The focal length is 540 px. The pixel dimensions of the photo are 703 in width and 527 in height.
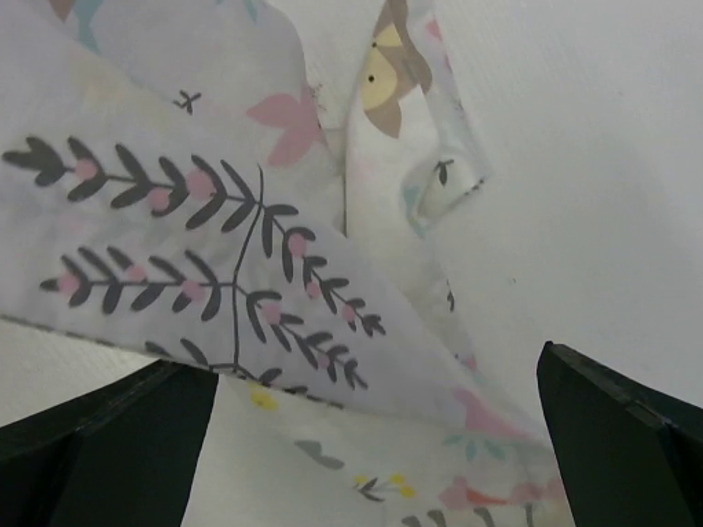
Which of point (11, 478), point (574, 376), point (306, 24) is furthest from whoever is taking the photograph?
point (306, 24)

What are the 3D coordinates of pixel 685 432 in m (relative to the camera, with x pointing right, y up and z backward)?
(0.051, -0.026, -0.079)

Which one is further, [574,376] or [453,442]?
[453,442]

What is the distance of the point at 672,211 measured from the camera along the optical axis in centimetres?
29.7

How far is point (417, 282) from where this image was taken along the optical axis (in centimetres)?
27.7

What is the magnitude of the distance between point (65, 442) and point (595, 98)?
0.292m

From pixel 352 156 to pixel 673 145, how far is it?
7.08 inches

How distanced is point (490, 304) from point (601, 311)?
6.6 centimetres

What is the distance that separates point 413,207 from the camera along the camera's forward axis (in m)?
0.274

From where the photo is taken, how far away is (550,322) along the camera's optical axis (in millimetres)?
294

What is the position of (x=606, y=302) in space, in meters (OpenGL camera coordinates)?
(0.143, -0.022, -0.297)

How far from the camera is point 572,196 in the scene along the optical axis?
290 millimetres

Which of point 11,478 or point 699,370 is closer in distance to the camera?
point 11,478

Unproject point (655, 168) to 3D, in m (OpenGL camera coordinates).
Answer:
(0.169, 0.053, -0.293)

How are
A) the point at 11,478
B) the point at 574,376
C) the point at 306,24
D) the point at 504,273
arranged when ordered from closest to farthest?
the point at 11,478, the point at 574,376, the point at 306,24, the point at 504,273

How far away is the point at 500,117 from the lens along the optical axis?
0.282 m

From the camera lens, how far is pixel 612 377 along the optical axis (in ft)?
0.352

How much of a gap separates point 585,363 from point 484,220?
6.87 inches

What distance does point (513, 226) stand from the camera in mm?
287

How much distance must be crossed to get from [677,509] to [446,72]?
0.242 m

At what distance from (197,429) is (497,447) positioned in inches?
8.10

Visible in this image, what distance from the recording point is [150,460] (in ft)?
0.357

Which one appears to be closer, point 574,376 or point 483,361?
point 574,376
